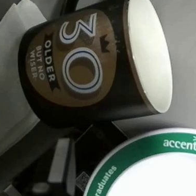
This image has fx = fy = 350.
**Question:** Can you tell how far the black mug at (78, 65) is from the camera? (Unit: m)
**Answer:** 0.235 metres

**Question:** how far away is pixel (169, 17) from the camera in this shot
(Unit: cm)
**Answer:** 29.0 centimetres

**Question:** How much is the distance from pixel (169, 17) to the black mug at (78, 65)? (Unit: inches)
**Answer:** 4.0 inches

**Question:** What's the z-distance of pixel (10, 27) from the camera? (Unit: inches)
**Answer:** 12.5 inches

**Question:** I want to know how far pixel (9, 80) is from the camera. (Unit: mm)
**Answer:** 338 millimetres

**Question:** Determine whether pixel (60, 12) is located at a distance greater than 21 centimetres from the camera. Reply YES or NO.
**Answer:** YES

